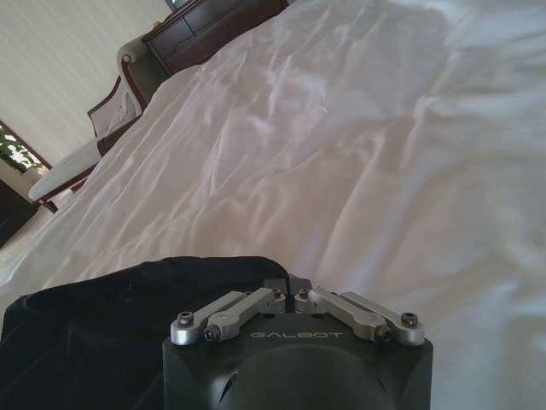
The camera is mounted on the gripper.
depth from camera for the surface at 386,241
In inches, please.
around 9.0 inches
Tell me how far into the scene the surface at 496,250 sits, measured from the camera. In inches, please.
around 7.2 inches
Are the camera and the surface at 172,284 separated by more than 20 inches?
no
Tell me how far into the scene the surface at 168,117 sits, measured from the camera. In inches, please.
around 35.0 inches
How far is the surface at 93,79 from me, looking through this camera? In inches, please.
around 129.7 inches
